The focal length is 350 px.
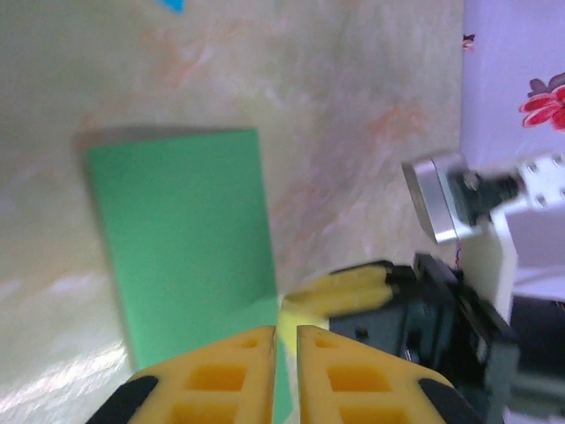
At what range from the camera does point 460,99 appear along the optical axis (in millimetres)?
543

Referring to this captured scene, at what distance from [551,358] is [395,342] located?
0.222 feet

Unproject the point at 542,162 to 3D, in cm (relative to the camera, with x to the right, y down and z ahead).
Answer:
(10.8, -2.1, 14.3)

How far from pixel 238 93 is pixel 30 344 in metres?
0.145

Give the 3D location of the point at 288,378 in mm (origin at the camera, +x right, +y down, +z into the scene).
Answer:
(4, 116, 240)

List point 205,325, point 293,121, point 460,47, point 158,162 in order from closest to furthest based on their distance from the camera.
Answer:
point 158,162, point 205,325, point 293,121, point 460,47

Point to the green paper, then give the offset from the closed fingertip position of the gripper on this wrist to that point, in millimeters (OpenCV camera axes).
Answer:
(177, 238), offset (-51, -17, 70)

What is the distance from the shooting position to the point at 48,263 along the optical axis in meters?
0.124

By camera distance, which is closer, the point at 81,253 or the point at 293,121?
the point at 81,253

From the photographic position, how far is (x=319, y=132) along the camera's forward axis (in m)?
0.249

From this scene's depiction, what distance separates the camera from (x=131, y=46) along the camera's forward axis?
142mm

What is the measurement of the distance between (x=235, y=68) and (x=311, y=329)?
0.149m

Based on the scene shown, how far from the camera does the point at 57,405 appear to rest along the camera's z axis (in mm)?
130

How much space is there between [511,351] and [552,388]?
0.045 metres

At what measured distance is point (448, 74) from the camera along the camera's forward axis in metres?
0.481

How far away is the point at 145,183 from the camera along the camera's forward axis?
0.151 metres

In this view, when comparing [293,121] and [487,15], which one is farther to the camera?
[487,15]

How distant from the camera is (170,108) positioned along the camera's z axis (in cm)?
15.7
